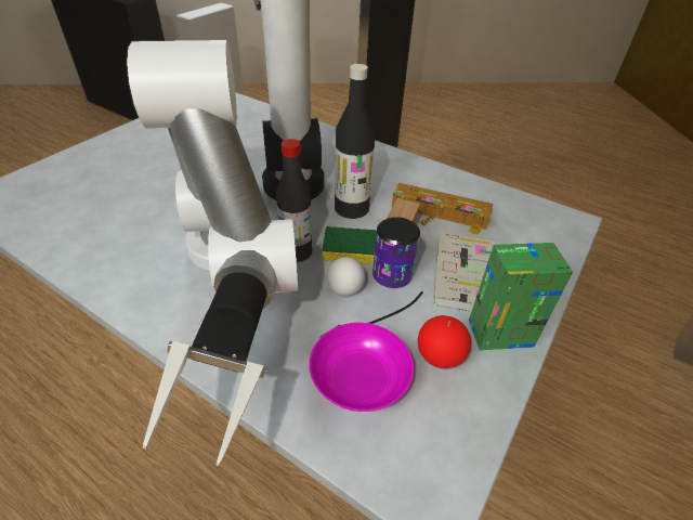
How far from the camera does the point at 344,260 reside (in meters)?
0.77

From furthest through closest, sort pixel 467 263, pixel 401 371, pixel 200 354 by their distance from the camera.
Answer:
pixel 467 263, pixel 401 371, pixel 200 354

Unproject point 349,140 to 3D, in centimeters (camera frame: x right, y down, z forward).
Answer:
(0.5, -22.2, 84.6)

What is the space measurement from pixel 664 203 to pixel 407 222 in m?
2.22

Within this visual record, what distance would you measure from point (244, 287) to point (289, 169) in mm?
250

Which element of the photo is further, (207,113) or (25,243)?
(25,243)

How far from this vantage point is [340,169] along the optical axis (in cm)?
89.9

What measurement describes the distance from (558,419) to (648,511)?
1.023 feet

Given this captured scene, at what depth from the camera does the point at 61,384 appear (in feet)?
4.89

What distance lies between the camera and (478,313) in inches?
28.62

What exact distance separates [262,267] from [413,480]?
0.33 meters

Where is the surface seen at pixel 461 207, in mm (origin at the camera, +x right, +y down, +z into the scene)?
(239, -109, 945)

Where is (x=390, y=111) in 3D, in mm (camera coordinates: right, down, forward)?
(215, -728, 2235)

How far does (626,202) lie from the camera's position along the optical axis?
236.6cm

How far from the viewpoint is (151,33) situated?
245.8 cm

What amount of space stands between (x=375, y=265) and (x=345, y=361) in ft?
0.63

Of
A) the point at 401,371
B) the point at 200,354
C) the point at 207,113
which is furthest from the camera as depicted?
the point at 401,371

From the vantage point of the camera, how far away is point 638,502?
1.28 metres

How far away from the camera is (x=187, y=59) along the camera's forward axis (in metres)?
0.56

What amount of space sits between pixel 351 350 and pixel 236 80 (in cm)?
187.6

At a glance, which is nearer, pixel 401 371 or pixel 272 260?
pixel 272 260

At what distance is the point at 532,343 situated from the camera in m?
0.73
